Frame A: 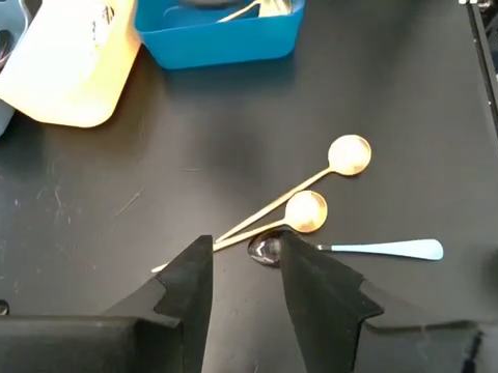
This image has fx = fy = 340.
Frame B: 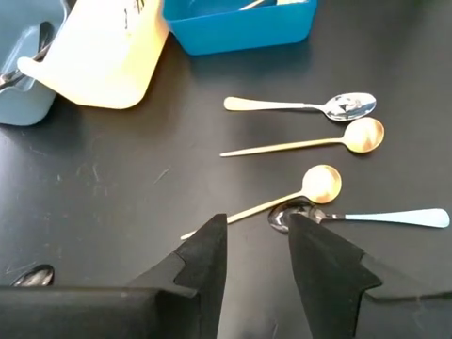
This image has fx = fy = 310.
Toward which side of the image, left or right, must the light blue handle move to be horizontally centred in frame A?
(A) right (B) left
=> (B) left
